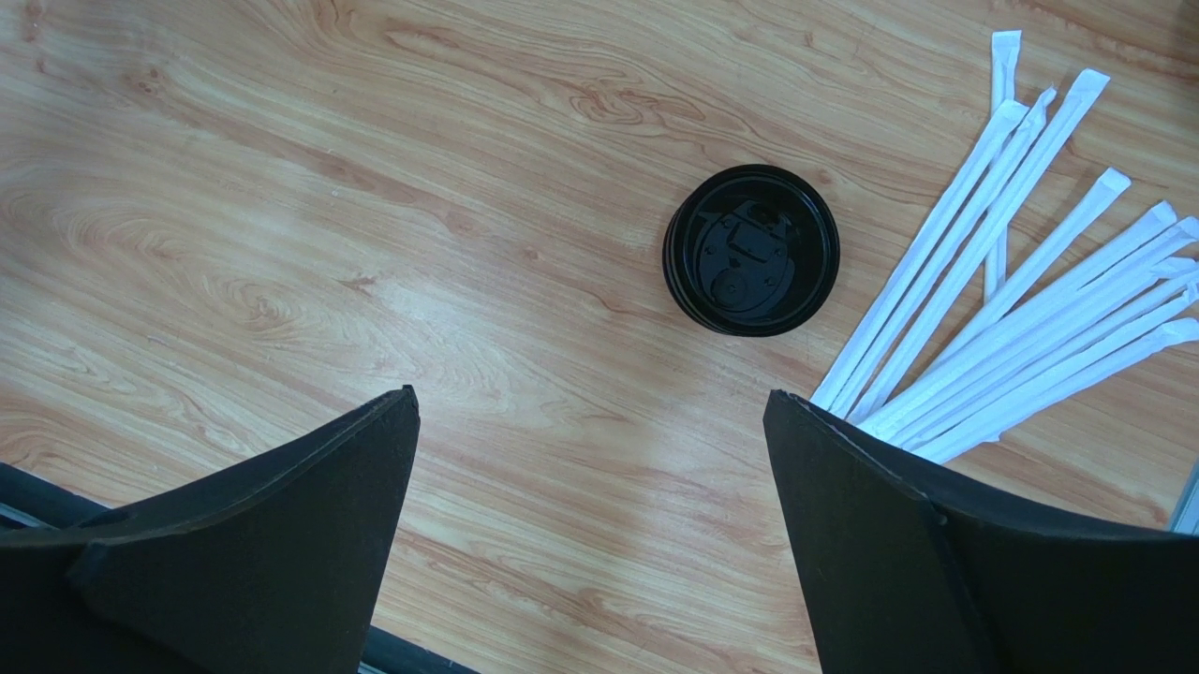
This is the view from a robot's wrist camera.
(1) With the gripper opened to 40 mm, will the round black lid fit between the fingers?
Solution: No.
(2) If I'm looking through this camera, how far away is the round black lid?
Solution: Approximately 329 mm.
